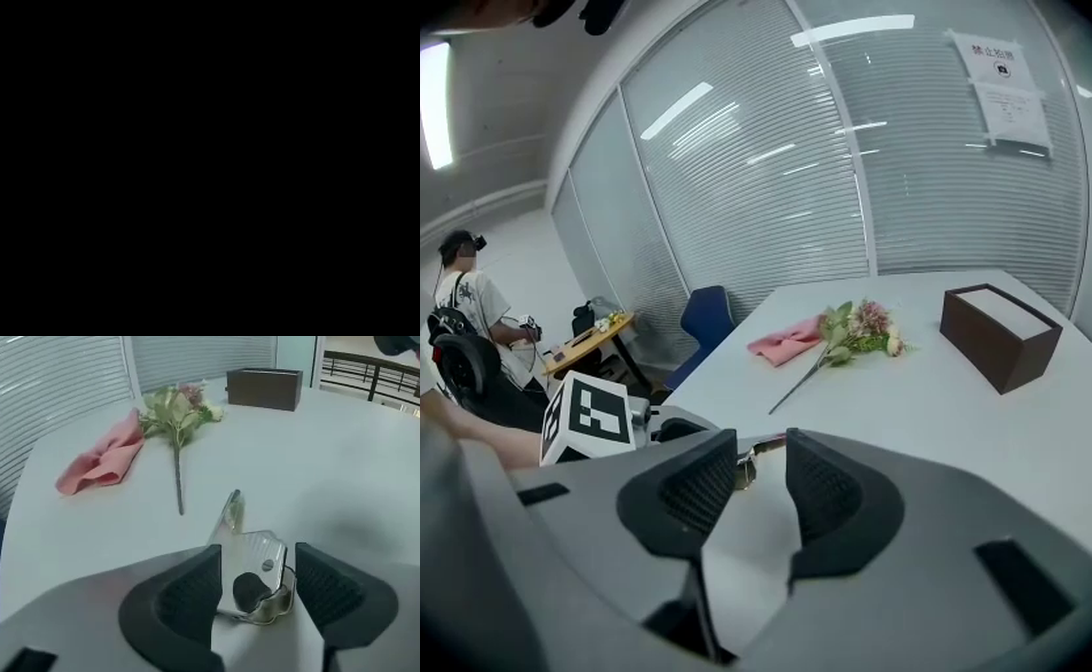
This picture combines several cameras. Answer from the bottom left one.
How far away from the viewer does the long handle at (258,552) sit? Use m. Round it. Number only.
0.11
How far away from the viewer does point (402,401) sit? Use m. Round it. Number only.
1.21
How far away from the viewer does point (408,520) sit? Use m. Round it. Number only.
0.12
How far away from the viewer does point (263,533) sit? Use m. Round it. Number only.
0.12
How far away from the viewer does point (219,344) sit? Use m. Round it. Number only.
0.71
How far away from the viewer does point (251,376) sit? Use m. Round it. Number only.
0.36
